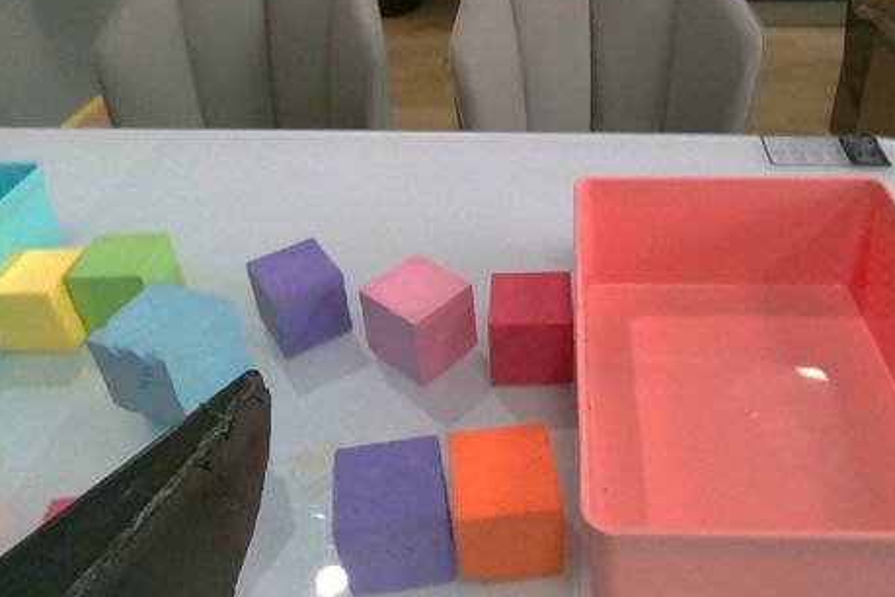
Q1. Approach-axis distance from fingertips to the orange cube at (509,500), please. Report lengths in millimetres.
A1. Estimated 212 mm.

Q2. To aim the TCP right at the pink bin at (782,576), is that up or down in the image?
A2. Down from the camera's view.

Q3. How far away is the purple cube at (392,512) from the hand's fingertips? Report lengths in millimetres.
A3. Estimated at 347 mm.

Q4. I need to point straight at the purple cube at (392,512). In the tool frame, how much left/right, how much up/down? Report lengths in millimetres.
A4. Move 80 mm left and 267 mm down.

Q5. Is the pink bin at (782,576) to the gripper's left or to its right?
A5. From what I can see, right.

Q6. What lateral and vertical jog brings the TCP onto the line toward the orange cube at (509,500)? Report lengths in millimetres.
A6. I'd say 18 mm left and 263 mm down.

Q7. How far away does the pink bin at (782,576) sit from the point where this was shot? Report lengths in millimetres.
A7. It's 370 mm away.

